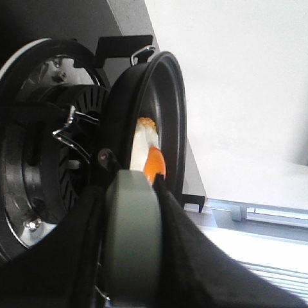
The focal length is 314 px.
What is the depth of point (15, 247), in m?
0.20
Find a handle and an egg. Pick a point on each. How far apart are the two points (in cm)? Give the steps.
Handle: pixel (128, 237), depth: about 9.1 cm
Egg: pixel (145, 139), depth: about 24.2 cm
Offset in the image plane: about 3.1 cm
Depth offset = 24.2 - 9.1 = 15.1 cm
Distance = sqrt(offset in the image plane^2 + depth offset^2) = sqrt(3.1^2 + 15.1^2) = 15.4 cm
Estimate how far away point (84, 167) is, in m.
0.23
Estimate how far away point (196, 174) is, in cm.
94.7
